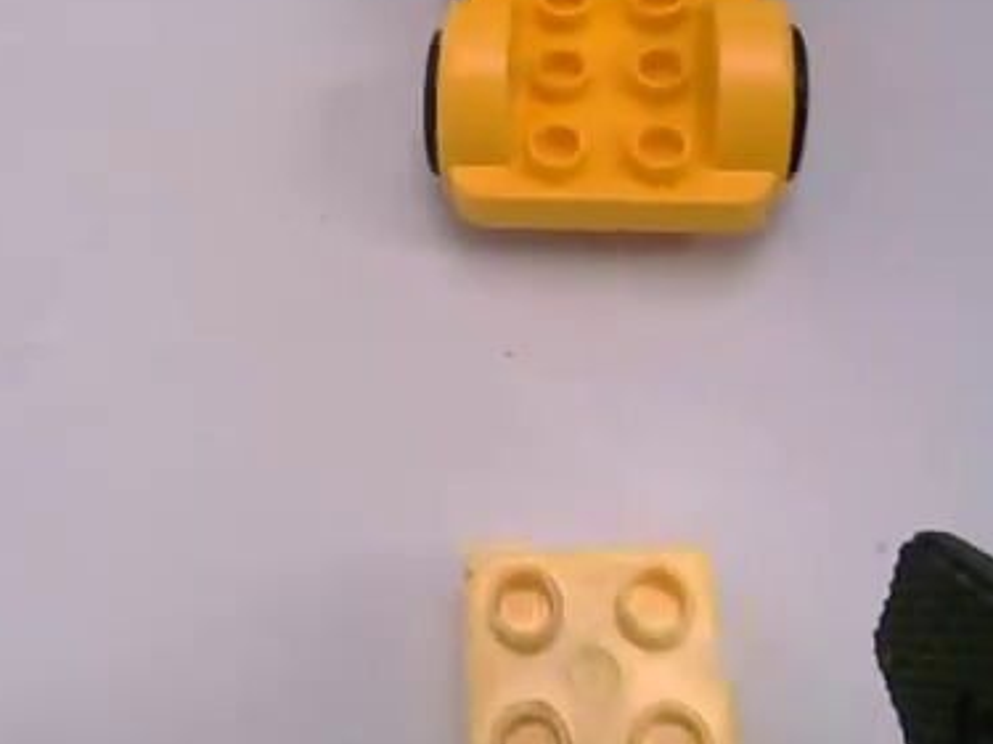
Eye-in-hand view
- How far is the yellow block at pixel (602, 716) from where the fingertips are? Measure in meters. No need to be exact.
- Around 0.05 m, I'd say.
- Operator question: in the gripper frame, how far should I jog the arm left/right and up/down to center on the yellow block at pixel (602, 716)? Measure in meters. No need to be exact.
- It's 0.03 m right and 0.03 m down.
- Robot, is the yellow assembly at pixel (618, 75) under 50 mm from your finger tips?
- No.
